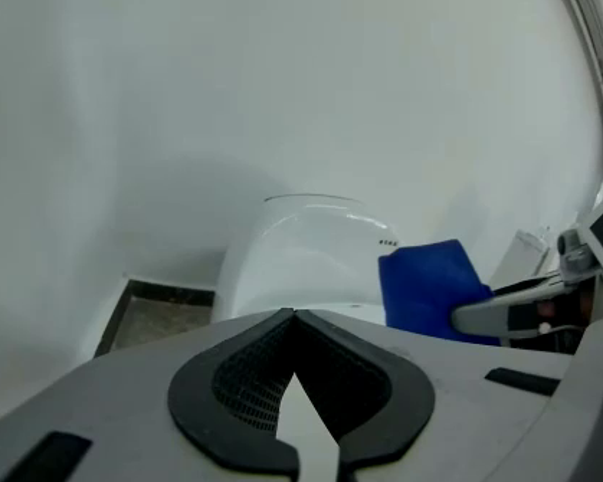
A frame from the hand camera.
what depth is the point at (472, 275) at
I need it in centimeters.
18.5 cm
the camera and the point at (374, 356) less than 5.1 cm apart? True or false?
false
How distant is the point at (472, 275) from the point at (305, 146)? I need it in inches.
20.9 in
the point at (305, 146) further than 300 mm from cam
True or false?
true
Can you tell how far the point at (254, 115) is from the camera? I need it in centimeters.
50.2 cm
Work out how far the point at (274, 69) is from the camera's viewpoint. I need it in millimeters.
444 mm
